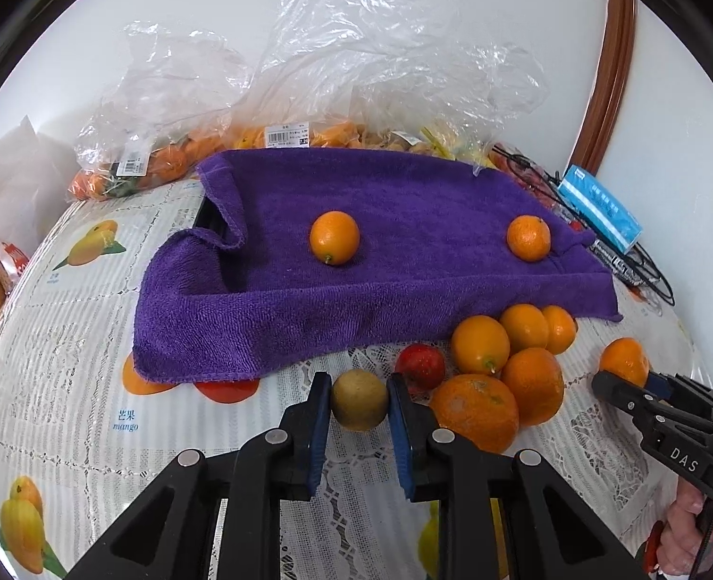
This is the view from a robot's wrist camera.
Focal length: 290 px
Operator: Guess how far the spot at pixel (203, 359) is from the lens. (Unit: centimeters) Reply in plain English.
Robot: The depth of the spot at pixel (203, 359) is 11.9 centimeters.
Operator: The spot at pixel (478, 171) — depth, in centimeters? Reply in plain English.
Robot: The camera sees the spot at pixel (478, 171) at a depth of 30.3 centimeters.
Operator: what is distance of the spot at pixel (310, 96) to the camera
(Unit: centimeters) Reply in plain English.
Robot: The distance between the lens and the spot at pixel (310, 96) is 27.2 centimeters.
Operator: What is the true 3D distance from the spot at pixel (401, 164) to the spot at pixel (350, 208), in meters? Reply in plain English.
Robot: The straight-line distance between the spot at pixel (401, 164) and the spot at pixel (350, 208) is 0.098 meters.
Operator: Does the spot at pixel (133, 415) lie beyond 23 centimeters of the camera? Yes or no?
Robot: No
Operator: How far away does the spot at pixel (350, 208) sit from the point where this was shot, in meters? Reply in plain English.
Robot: The distance between the lens and the spot at pixel (350, 208) is 0.248 meters.
